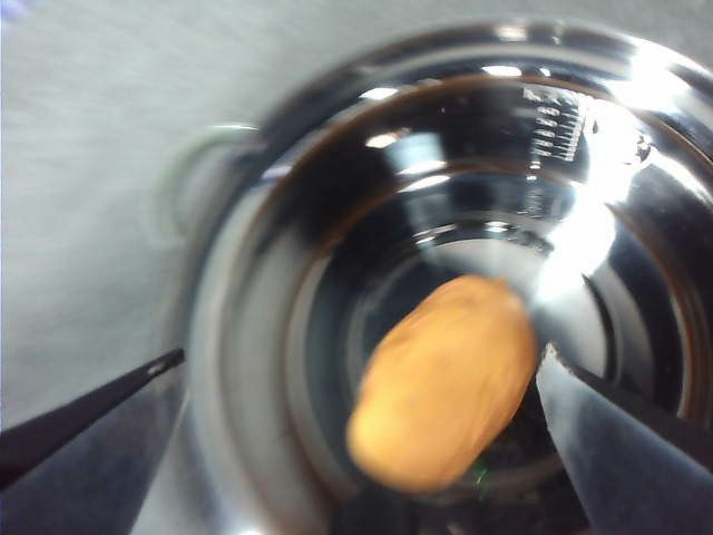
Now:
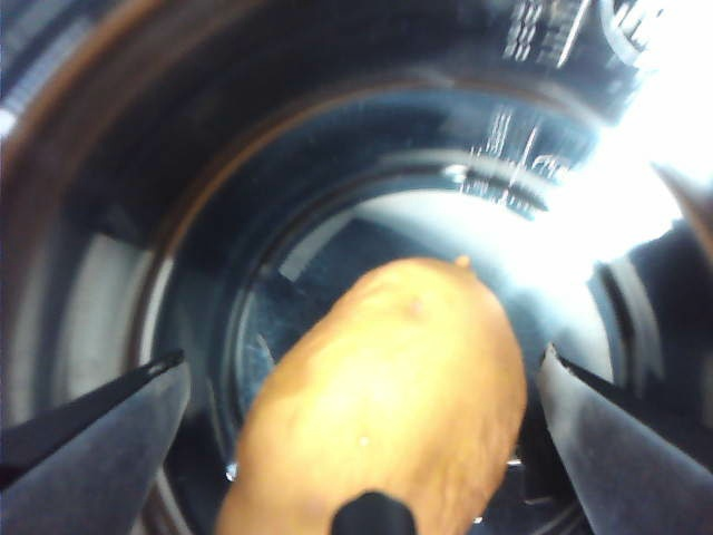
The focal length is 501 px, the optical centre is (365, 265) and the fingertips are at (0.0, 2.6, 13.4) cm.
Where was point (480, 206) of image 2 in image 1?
[513, 247]
